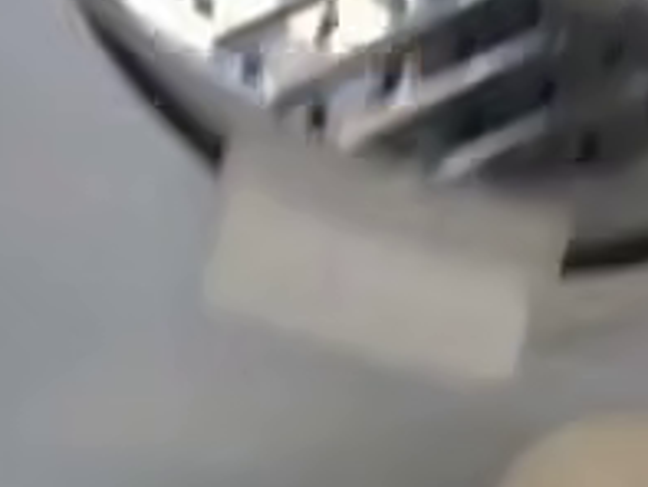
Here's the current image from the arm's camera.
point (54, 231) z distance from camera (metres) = 0.493
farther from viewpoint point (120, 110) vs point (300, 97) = point (120, 110)
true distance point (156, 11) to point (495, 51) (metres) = 0.101
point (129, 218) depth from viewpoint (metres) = 0.492
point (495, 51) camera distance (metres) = 0.339
